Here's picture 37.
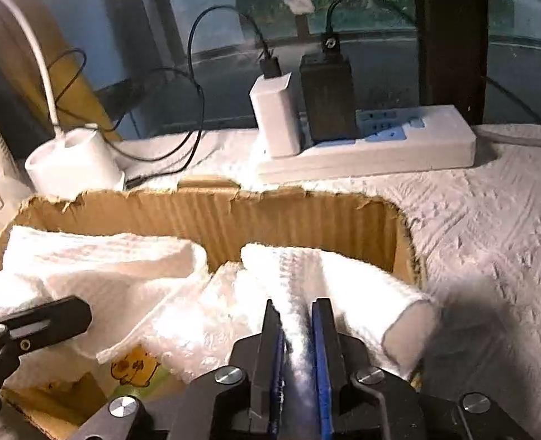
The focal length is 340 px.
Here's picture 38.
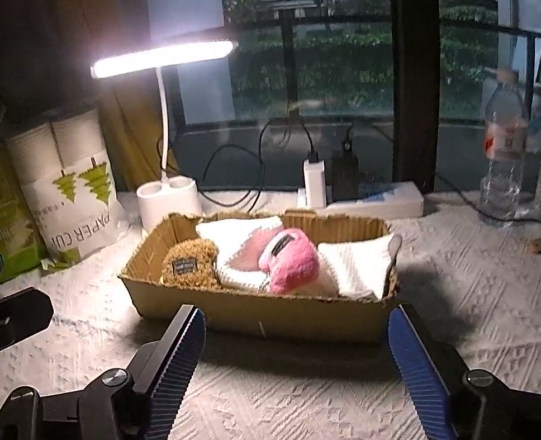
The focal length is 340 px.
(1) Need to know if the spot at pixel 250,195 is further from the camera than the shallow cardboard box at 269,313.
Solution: Yep.
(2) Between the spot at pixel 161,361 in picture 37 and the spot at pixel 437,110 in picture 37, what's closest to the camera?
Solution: The spot at pixel 161,361 in picture 37.
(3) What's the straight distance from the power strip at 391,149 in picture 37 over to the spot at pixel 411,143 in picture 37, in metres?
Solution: Roughly 0.016 meters.
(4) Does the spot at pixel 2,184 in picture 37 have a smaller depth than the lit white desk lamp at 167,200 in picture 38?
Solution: Yep.
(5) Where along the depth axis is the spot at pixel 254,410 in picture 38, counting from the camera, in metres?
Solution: Roughly 0.250 meters.
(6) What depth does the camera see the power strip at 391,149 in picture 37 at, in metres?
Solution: Roughly 0.254 meters.
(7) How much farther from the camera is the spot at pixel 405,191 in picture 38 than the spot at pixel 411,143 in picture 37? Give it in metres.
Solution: 0.252 meters.
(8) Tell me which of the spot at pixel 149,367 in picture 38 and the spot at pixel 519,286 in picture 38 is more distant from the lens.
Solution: The spot at pixel 519,286 in picture 38.
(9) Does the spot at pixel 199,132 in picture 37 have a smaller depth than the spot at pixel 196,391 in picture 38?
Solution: Nope.
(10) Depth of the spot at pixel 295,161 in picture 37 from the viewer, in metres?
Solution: Roughly 0.272 meters.
